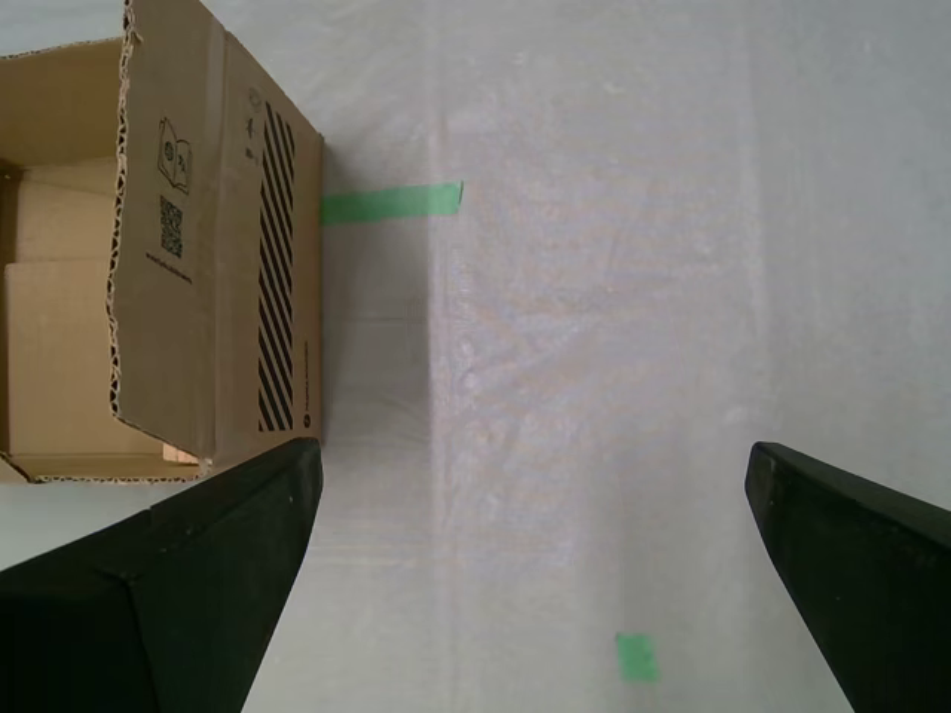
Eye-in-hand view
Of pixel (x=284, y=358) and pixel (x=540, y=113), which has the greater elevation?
pixel (x=284, y=358)

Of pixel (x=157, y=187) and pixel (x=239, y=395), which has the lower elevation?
pixel (x=239, y=395)

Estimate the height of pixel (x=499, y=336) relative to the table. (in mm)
0 mm

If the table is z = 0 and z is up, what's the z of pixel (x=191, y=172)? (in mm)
139 mm

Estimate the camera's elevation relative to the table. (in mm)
328 mm

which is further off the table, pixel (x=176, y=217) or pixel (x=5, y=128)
pixel (x=176, y=217)

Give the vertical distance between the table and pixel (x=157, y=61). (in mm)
164 mm

